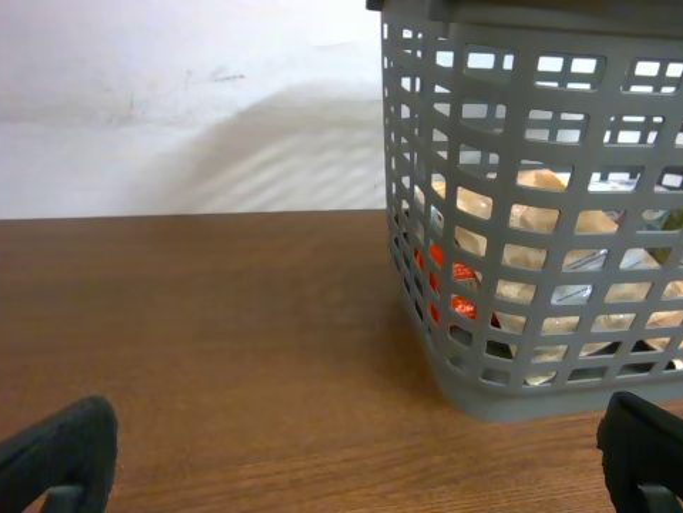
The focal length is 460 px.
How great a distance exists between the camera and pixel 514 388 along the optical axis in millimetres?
302

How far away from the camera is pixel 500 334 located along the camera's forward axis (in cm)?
27.6

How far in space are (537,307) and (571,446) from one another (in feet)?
0.38

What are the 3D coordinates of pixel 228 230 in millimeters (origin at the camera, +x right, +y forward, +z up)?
(-137, 577, 32)

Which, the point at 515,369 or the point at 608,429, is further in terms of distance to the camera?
the point at 515,369

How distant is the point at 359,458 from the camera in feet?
0.97

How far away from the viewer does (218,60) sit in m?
0.54

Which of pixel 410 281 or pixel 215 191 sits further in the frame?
pixel 215 191

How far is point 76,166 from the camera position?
22.75 inches

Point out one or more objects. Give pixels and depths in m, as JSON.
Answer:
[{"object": "container", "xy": [558, 396], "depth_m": 0.319}]

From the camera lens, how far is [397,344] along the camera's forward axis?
39.3 cm

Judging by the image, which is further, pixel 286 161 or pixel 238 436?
pixel 286 161

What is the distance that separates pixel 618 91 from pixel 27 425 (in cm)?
39.4

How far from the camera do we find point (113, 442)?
87mm

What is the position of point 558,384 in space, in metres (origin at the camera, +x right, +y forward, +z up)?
(0.149, 0.305, -0.087)

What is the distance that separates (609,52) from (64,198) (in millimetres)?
612

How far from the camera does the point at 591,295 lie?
0.25 m

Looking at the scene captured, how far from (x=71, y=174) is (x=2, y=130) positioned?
80mm
